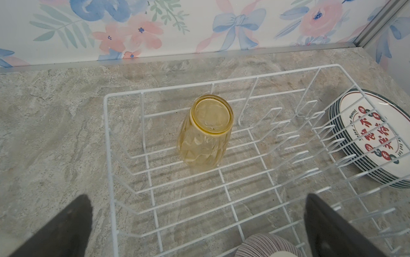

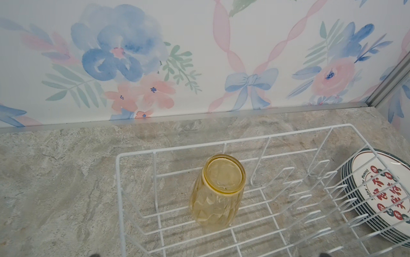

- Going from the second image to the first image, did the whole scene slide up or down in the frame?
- Up.
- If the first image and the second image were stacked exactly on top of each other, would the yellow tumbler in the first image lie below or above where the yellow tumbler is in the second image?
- Above.
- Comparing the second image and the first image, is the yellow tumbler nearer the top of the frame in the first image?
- Yes.
